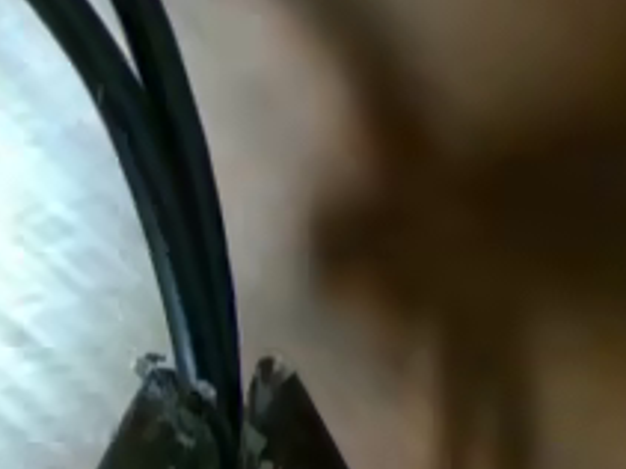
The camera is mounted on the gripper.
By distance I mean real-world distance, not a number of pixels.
The direct distance between the spot at pixel [333, 417] and the spot at pixel [523, 143] works out to 4.2 centimetres.
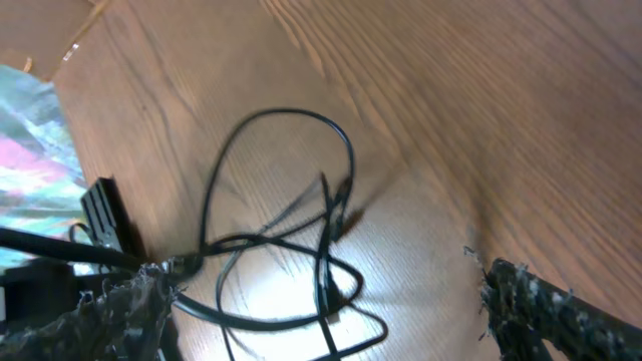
The direct distance between the spot at pixel [437, 38] and the spot at pixel [331, 240] works out to 25.5 centimetres.
